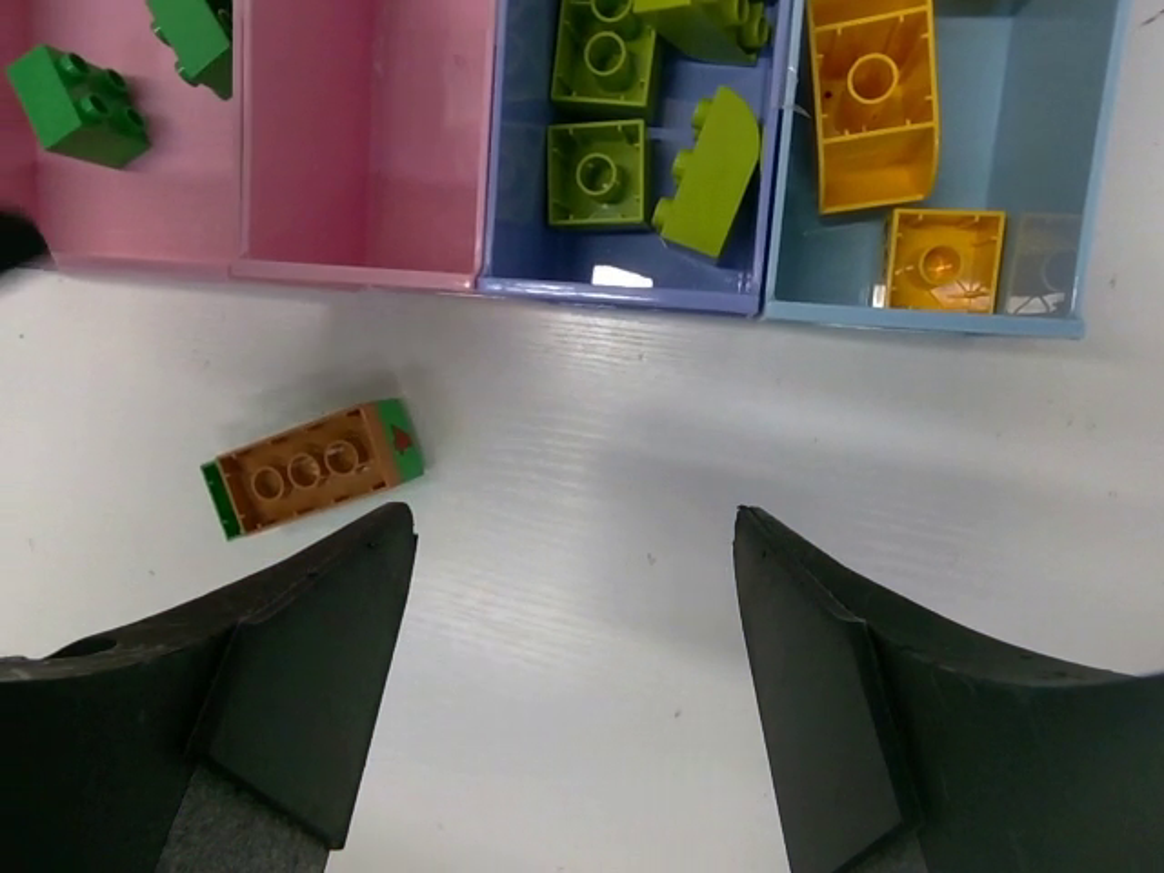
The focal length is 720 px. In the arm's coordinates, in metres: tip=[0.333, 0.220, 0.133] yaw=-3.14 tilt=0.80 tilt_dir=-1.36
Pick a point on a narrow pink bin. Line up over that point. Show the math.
Narrow pink bin: pixel (337, 173)
Spot straight below the gripper: (650, 456)
Error right in the image ≈ -0.104 m
Error up in the image ≈ 0.098 m
Image right, in the arm's axes = (cos(yaw), sin(yaw)) = (cos(-3.14), sin(-3.14)) = (-1.000, -0.002)
Image up, in the arm's axes = (-sin(yaw), cos(yaw)) = (0.002, -1.000)
Move = error right × image right + error up × image up = -0.104 × (-1.000, -0.002) + 0.098 × (0.002, -1.000) = (0.104, -0.098) m
Goal = tip + move = (0.333, 0.220) + (0.104, -0.098) = (0.437, 0.122) m
Distance to move = √(0.104² + (-0.098)²) = 0.143 m
Already lined up (within 0.02 m)? 0.143 ≥ 0.02, so no
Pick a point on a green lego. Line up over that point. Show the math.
Green lego: pixel (713, 173)
Spot straight below the gripper: (650, 456)
Error right in the image ≈ 0.023 m
Error up in the image ≈ 0.090 m
Image right, in the arm's axes = (cos(yaw), sin(yaw)) = (cos(-3.14), sin(-3.14)) = (-1.000, -0.002)
Image up, in the arm's axes = (-sin(yaw), cos(yaw)) = (0.002, -1.000)
Move = error right × image right + error up × image up = 0.023 × (-1.000, -0.002) + 0.090 × (0.002, -1.000) = (-0.023, -0.090) m
Goal = tip + move = (0.333, 0.220) + (-0.023, -0.090) = (0.310, 0.130) m
Distance to move = √((-0.023)² + (-0.090)²) = 0.093 m
Already lined up (within 0.02 m)? 0.093 ≥ 0.02, so no
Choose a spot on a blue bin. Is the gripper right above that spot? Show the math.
Blue bin: pixel (1028, 68)
Spot straight below the gripper: (650, 456)
Error right in the image ≈ 0.113 m
Error up in the image ≈ 0.120 m
Image right, in the arm's axes = (cos(yaw), sin(yaw)) = (cos(-3.14), sin(-3.14)) = (-1.000, -0.002)
Image up, in the arm's axes = (-sin(yaw), cos(yaw)) = (0.002, -1.000)
Move = error right × image right + error up × image up = 0.113 × (-1.000, -0.002) + 0.120 × (0.002, -1.000) = (-0.113, -0.120) m
Goal = tip + move = (0.333, 0.220) + (-0.113, -0.120) = (0.220, 0.100) m
Distance to move = √((-0.113)² + (-0.120)²) = 0.165 m
Lined up (within 0.02 m)? 0.165 ≥ 0.02, so no
